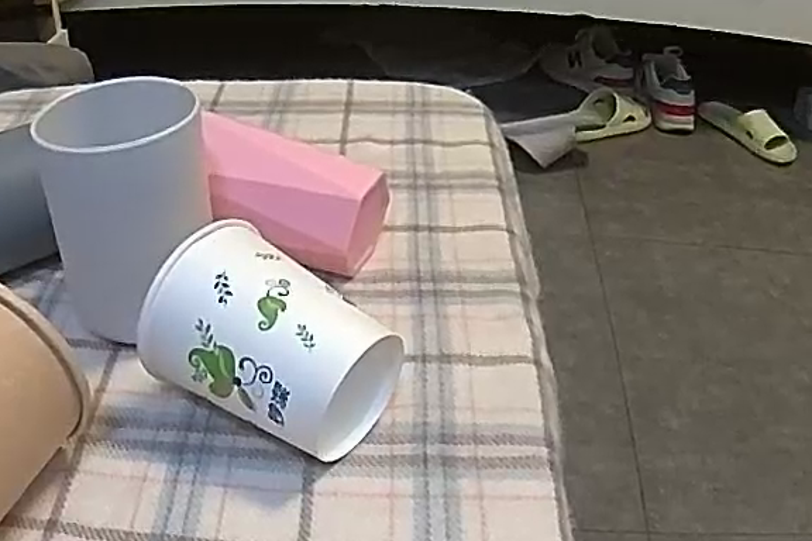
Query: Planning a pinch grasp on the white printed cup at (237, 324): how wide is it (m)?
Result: about 0.058 m
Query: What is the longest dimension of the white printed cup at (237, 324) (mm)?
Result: about 101 mm
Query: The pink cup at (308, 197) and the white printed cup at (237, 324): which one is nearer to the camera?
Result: the white printed cup
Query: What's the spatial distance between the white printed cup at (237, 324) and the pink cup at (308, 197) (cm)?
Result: about 10.9 cm
